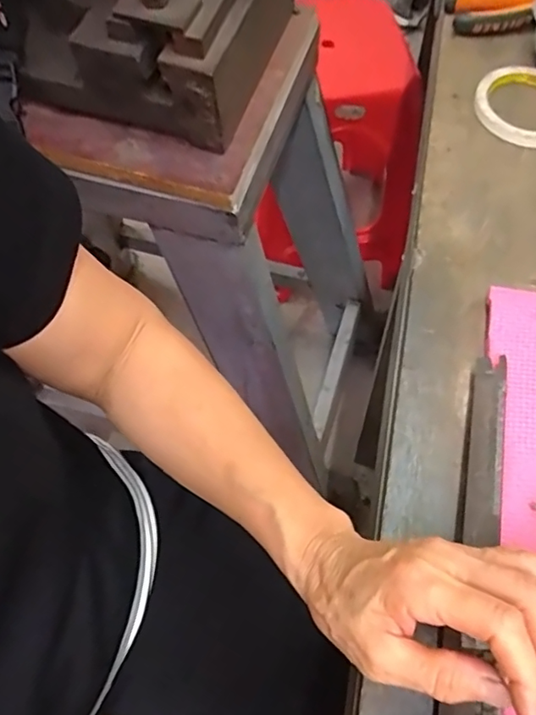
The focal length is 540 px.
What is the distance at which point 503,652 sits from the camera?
0.659 feet

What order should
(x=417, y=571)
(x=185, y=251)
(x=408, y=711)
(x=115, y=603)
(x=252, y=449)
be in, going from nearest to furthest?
(x=417, y=571)
(x=408, y=711)
(x=252, y=449)
(x=115, y=603)
(x=185, y=251)

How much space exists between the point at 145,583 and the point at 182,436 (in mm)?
173

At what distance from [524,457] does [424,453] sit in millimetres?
63

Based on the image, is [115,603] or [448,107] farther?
[448,107]

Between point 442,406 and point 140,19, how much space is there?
387 mm

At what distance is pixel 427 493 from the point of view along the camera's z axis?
327 millimetres

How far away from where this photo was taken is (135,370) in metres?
0.357

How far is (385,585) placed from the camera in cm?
23.3

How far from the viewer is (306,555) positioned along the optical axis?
28.4cm

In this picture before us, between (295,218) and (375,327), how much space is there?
38.7cm

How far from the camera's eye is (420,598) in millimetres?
222

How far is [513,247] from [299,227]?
0.504 m

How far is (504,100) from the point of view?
1.655ft

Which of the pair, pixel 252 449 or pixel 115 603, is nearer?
pixel 252 449

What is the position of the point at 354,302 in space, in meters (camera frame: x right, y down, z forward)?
(0.177, -0.100, 1.066)

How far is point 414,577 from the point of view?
8.96 inches

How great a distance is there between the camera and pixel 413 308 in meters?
0.396

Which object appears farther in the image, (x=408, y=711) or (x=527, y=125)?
(x=527, y=125)

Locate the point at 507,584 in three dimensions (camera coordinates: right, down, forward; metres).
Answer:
(0.108, 0.103, 0.221)

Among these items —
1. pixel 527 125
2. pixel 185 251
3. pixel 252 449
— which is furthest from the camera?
pixel 185 251

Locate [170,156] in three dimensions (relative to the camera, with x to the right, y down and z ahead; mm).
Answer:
(-85, -182, 548)

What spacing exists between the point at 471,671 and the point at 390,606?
4.5 centimetres
